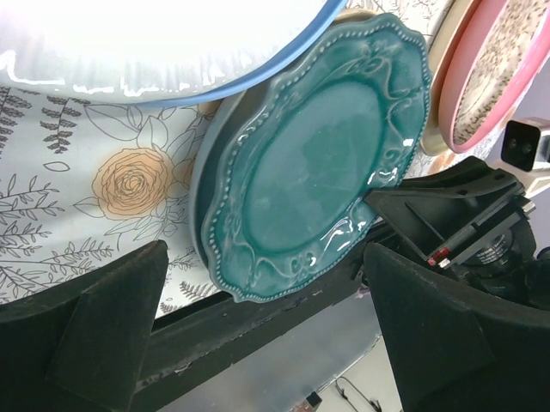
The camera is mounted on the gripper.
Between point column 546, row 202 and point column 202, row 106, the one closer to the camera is point column 202, row 106.
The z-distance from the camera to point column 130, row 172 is 16.1 centimeters.
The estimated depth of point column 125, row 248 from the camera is 18.4 centimeters.
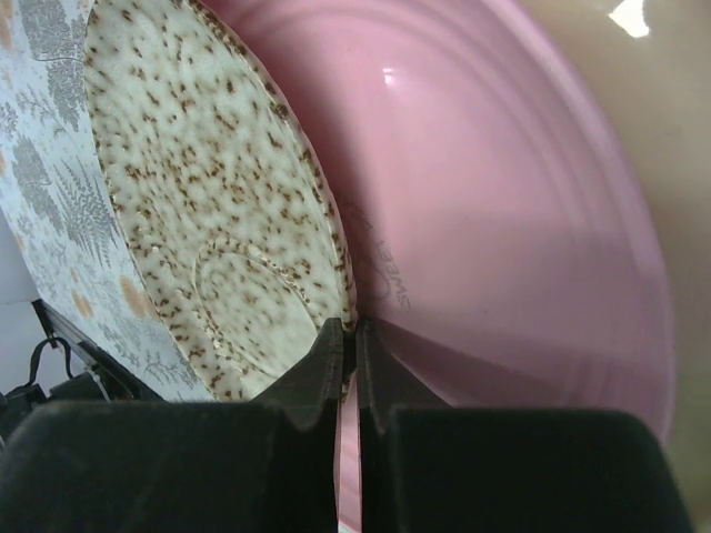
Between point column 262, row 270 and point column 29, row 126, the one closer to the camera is point column 262, row 270.
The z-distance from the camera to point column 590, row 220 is 8.8 centimeters.
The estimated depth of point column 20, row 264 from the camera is 71.6 centimeters.
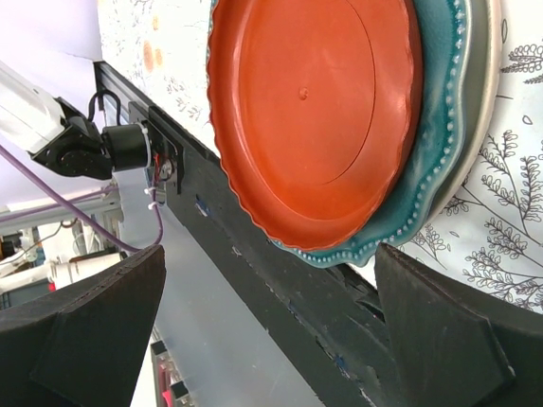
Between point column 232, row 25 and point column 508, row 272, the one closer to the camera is point column 508, row 272.
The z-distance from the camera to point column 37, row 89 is 41.6 centimeters.
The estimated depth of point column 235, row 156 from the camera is 26.9 centimeters.
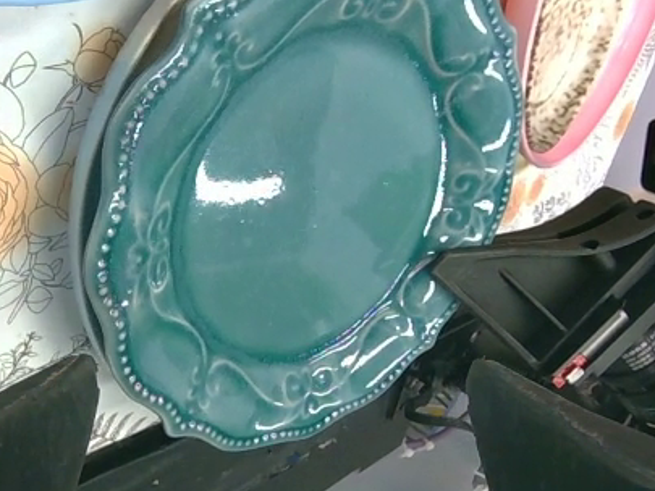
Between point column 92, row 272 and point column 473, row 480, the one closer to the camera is point column 92, row 272.
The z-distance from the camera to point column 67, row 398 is 12.6 centimeters.
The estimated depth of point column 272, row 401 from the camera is 26.6 centimeters.
